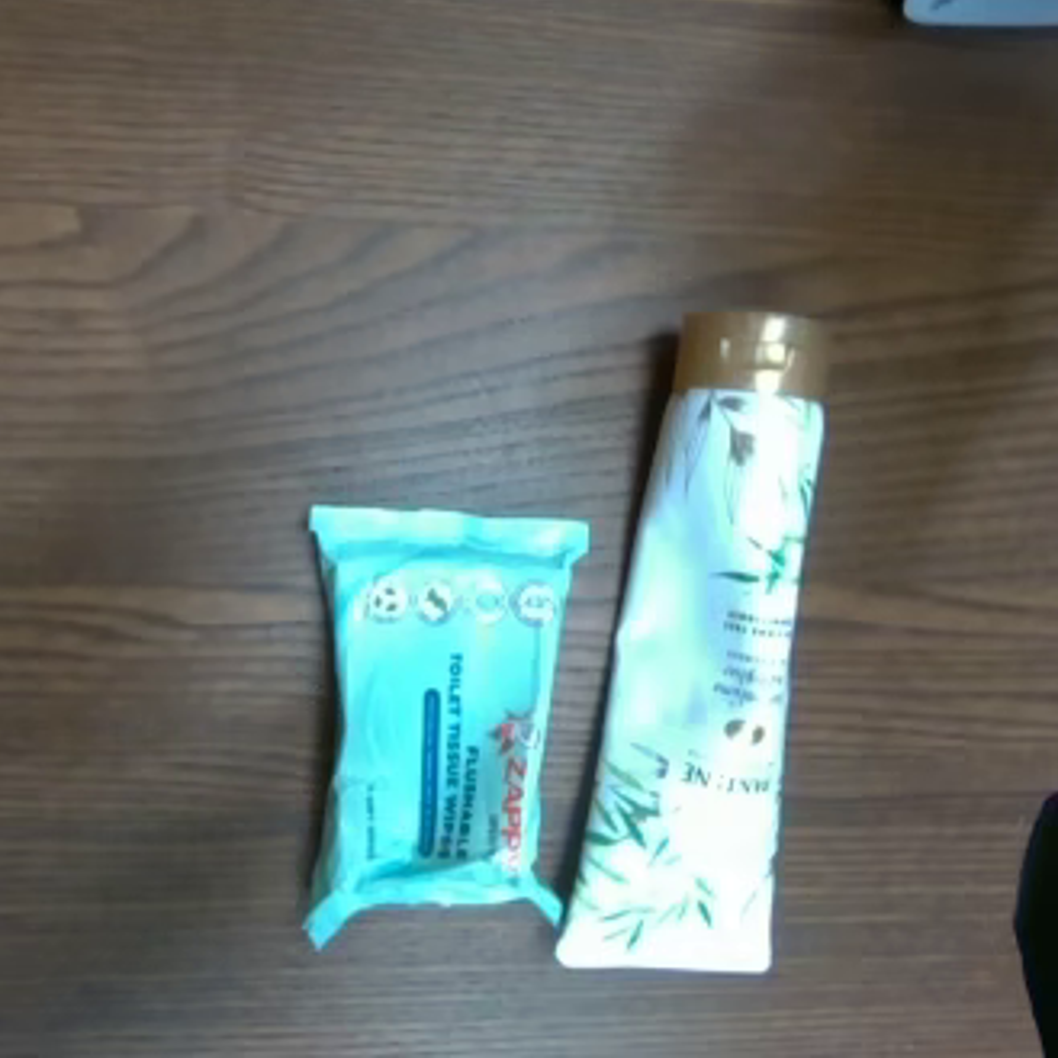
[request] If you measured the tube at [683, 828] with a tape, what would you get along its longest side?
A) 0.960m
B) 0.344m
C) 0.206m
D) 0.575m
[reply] C
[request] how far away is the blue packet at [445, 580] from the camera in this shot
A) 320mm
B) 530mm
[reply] A
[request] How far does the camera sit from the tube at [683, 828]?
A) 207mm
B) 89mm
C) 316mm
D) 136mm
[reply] C
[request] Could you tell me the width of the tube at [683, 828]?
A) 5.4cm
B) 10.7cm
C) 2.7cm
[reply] A
